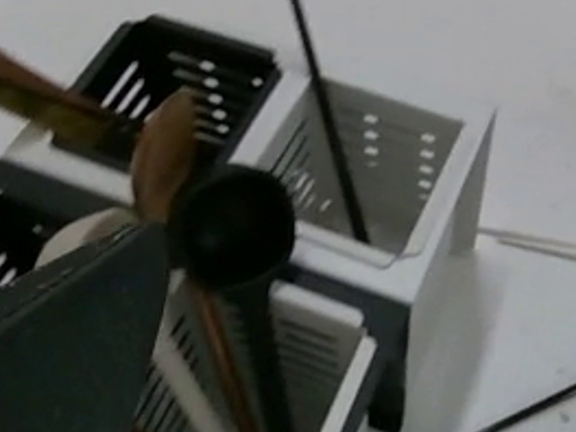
What's the camera depth reading for the spot at pixel (337,249) (inches)? Use a full sentence.
Answer:
In camera coordinates, the spot at pixel (337,249) has a depth of 13.6 inches.
what depth is the spot at pixel (49,278) at
(Unit: inches) Use a full sentence.
Answer:
The range from the camera to the spot at pixel (49,278) is 4.8 inches.
Estimate depth: the spot at pixel (509,81). (Unit: inches) Use a full sentence.
Answer:
The scene depth at the spot at pixel (509,81) is 21.8 inches.
How far is the spot at pixel (197,315) from where the picture was taken (inches)? Answer in a sentence.
Answer:
The distance from the camera to the spot at pixel (197,315) comes out to 13.6 inches.
What's the camera's distance to the spot at pixel (245,70) (inches)? Use a full sentence.
Answer:
The image puts the spot at pixel (245,70) at a depth of 16.3 inches.
What distance separates the spot at pixel (328,164) from the camera (inches)? Use a full sentence.
Answer:
Measured from the camera, the spot at pixel (328,164) is 17.8 inches away.
Quick check: how far is the spot at pixel (328,164) from the spot at pixel (49,278) (inches)? Use a full sentence.
Answer:
The segment joining the spot at pixel (328,164) and the spot at pixel (49,278) has a length of 13.2 inches.
Could you estimate how far the spot at pixel (435,5) is from the camera (inches)? Use a full sentence.
Answer:
From the viewpoint of this photo, the spot at pixel (435,5) is 23.5 inches away.
